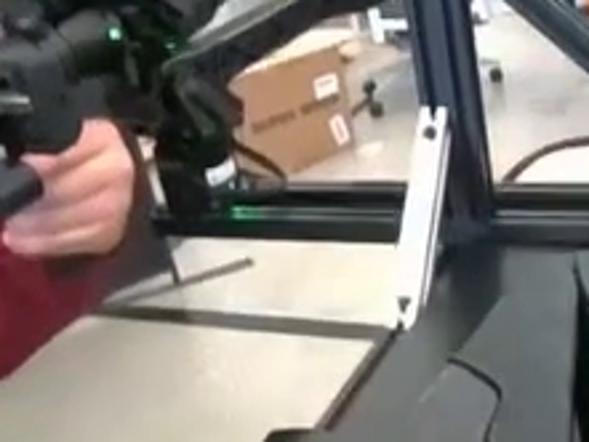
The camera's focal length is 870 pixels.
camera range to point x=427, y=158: 0.571 m
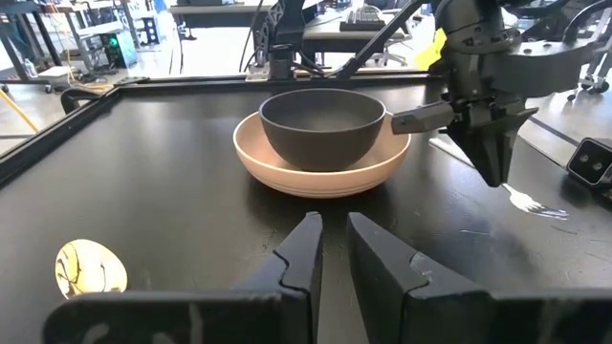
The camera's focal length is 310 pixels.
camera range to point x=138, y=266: 0.279 m
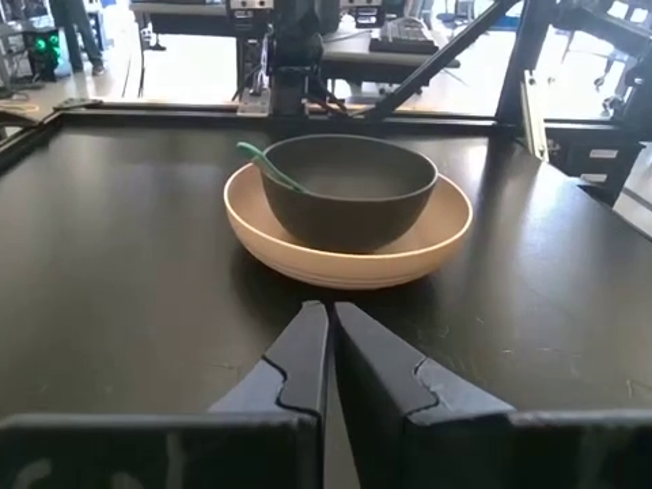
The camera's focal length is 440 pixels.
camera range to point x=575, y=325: 0.346 m
